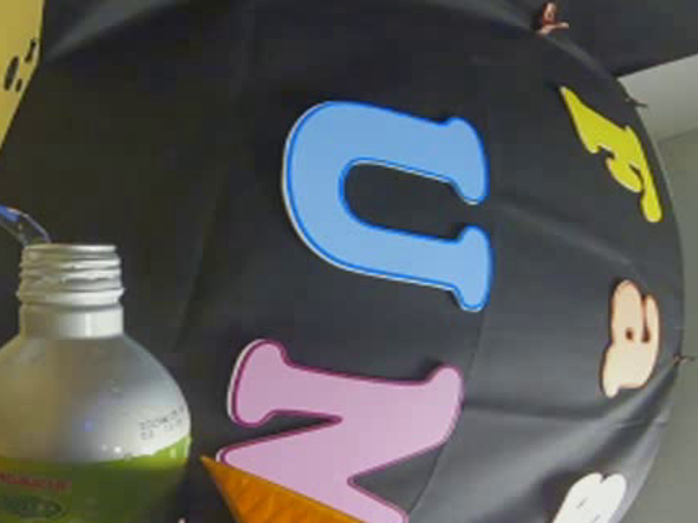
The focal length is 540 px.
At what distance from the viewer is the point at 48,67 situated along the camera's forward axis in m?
0.491

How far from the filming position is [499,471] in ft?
2.291

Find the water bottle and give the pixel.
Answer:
[74,458]

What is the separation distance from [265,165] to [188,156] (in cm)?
9.0

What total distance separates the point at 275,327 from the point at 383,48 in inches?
15.17

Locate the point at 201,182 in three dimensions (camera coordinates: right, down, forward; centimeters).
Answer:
(-16.4, -10.3, 57.3)

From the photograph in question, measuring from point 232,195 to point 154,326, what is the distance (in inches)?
7.45

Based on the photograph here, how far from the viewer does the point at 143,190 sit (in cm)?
54.0

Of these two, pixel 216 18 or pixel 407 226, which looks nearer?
pixel 216 18

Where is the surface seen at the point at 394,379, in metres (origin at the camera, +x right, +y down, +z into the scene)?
(0.062, 0.151, 0.610)

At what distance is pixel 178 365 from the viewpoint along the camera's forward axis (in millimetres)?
517

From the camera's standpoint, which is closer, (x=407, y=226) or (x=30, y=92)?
(x=30, y=92)

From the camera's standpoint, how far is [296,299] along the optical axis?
573mm

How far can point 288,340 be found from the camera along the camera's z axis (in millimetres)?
562

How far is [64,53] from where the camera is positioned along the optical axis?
0.495 meters

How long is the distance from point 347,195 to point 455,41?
271mm

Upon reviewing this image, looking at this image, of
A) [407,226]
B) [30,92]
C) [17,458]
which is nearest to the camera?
[17,458]

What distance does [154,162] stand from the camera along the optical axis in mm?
560
